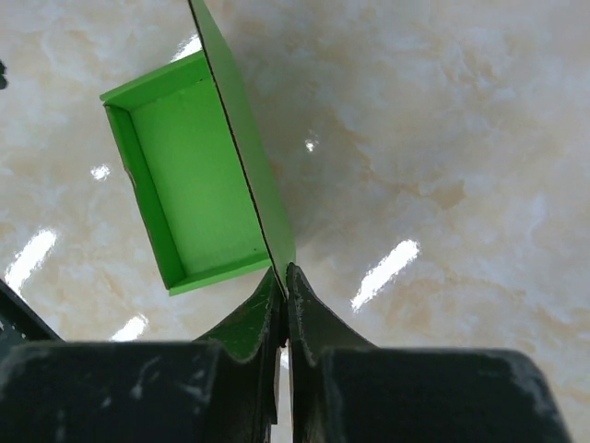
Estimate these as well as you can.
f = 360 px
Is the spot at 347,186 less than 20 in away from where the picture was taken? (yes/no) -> yes
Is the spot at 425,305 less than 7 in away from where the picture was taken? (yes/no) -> no
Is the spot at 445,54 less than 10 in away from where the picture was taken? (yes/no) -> yes
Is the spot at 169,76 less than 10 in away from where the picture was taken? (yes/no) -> yes
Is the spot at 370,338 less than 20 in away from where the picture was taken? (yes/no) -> yes
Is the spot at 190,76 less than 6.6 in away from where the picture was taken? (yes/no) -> no
